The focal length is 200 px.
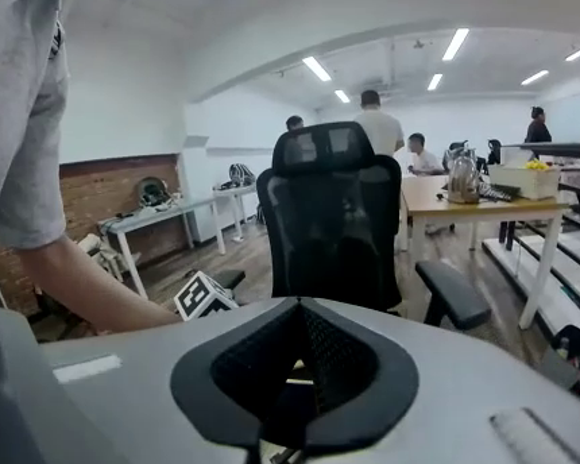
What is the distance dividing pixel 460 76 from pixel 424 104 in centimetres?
134.3

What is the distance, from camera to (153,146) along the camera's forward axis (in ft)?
7.288

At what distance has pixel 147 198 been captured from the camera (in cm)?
198.4

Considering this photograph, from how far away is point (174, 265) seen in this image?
8.167 ft

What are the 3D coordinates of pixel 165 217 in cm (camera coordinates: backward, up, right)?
(-191.8, 11.2, -127.0)

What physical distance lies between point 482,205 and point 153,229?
10.723ft

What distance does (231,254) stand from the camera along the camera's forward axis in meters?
2.636

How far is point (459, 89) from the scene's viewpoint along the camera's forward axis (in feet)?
11.946

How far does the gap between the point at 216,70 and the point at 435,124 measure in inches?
223.01

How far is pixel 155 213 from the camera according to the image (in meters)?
1.835

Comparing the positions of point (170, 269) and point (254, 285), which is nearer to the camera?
point (254, 285)

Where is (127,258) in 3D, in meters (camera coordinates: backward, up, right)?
(-1.598, -0.281, -1.454)

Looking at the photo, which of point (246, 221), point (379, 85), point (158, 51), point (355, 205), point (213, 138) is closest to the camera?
point (355, 205)

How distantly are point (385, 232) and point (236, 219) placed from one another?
106.24 inches

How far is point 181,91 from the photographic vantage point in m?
2.357

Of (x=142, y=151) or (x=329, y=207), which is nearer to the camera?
(x=329, y=207)

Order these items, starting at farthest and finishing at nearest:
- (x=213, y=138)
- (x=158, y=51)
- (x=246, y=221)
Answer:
(x=246, y=221) → (x=213, y=138) → (x=158, y=51)

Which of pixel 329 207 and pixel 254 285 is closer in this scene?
pixel 329 207

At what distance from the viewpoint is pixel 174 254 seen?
2798 mm

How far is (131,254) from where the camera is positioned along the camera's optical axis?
7.467 feet

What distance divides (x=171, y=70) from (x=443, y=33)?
190.97 inches

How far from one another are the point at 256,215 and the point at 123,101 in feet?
9.493

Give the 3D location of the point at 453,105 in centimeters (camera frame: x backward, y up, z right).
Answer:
(-393.1, 331.3, 452.7)
